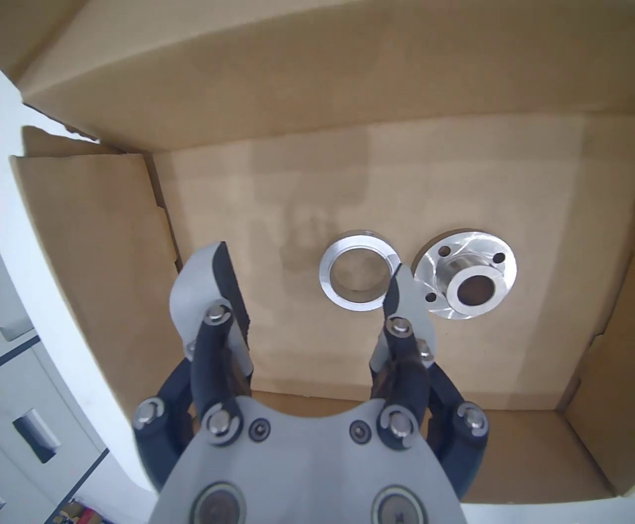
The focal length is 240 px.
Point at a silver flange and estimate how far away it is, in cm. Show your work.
Position in the image: (466, 273)
Opposite edges: (451, 234), (482, 313)
Size in pixels = sqrt((482 - 451)^2 + (313 - 234)^2) = 85 px
Actual size ≈ 4.6 cm
Distance = focal length * actual size / size in pixels = 240 * 4.6 / 85 = 13.0 cm
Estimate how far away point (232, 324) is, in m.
0.08
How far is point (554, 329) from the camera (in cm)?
14.1
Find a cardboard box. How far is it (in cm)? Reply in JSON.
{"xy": [283, 126], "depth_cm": 12.5}
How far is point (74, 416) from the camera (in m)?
0.43
